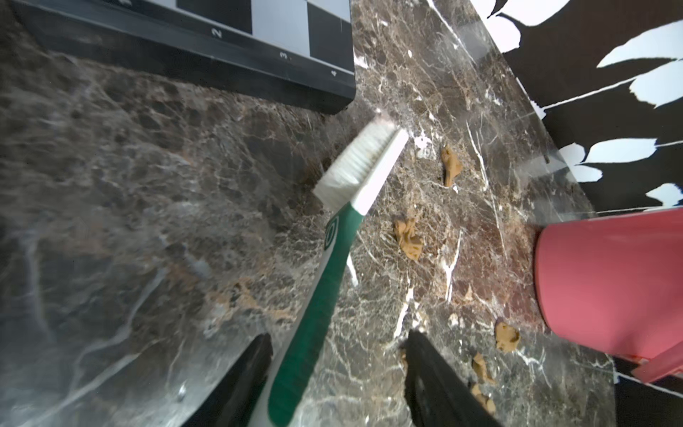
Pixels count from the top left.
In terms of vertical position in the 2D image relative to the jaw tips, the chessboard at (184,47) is further up.
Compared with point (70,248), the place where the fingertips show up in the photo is lower.
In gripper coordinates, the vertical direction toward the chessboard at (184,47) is up.
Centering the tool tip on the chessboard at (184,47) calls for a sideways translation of 6.4 centimeters to the left.
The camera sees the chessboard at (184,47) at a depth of 10.1 centimeters.
